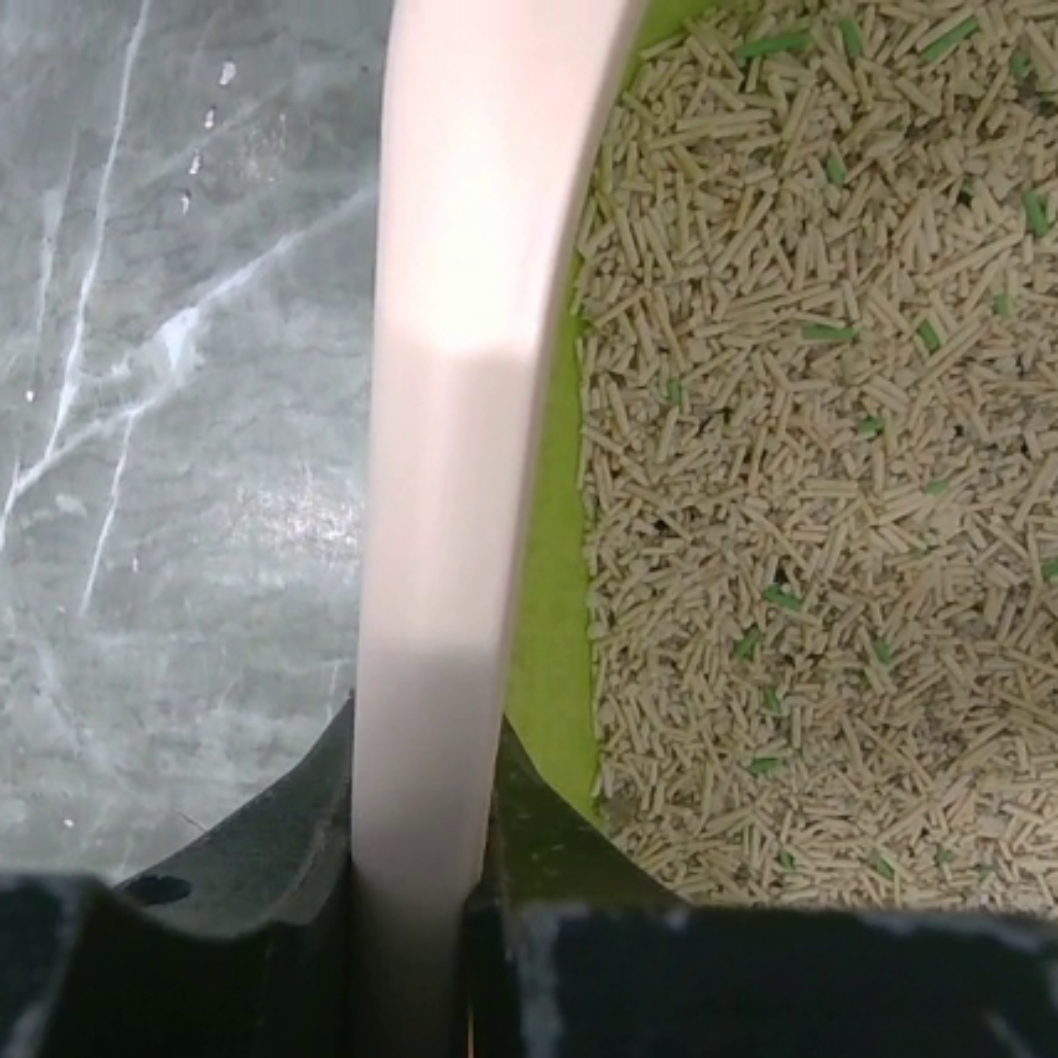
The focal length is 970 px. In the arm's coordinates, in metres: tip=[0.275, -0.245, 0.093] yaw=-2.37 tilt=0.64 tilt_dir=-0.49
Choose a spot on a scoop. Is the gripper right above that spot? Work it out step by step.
Scoop: at (499, 87)
Where the gripper would land: (509, 618)
Gap right in the picture ≈ 0.024 m
Gap up in the picture ≈ 0.072 m
Picture right, in the arm's axes = (cos(yaw), sin(yaw)) = (cos(-2.37), sin(-2.37)) = (-0.717, -0.697)
Picture up, in the arm's axes = (-sin(yaw), cos(yaw)) = (0.697, -0.717)
Move = gap right × picture right + gap up × picture up = 0.024 × (-0.717, -0.697) + 0.072 × (0.697, -0.717) = (0.033, -0.068) m
Goal = tip + move = (0.275, -0.245) + (0.033, -0.068) = (0.308, -0.313) m
Distance to move = √(0.033² + (-0.068)²) = 0.076 m
Lined up (within 0.02 m)? 0.076 ≥ 0.02, so no
